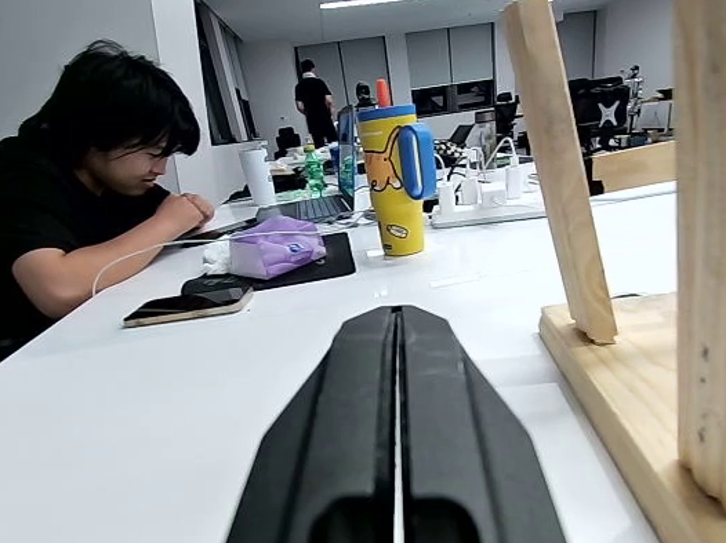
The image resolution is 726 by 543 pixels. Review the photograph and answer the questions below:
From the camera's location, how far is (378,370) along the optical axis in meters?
0.072

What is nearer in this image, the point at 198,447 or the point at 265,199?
the point at 198,447

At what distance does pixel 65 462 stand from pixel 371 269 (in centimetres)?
38.7

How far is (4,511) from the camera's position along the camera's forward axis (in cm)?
25.2

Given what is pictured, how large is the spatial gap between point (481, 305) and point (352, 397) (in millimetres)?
368

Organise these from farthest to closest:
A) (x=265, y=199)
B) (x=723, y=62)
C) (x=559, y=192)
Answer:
(x=265, y=199)
(x=559, y=192)
(x=723, y=62)

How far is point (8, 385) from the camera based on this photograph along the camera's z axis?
0.414 metres

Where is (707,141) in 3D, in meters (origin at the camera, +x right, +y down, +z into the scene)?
(0.097, -0.037, 0.113)

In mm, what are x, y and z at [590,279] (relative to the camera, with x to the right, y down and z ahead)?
(146, 5, 260)

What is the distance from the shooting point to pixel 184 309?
1.717 ft

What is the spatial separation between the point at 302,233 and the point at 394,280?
0.187 metres

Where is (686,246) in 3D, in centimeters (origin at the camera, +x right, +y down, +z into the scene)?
(10.8, -0.9, 13.4)

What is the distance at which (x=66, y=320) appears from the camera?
0.579 m

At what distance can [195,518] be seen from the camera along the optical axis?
0.223m

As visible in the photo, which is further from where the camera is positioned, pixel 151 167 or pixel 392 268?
pixel 151 167

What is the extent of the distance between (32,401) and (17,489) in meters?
0.129

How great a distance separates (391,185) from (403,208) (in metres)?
0.038

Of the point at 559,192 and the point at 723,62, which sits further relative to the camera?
the point at 559,192

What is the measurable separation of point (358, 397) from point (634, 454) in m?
0.193

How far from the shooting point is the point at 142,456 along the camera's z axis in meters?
0.280

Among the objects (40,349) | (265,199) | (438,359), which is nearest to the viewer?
(438,359)

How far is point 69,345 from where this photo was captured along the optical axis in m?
0.492

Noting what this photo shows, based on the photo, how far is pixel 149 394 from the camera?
1.169 feet
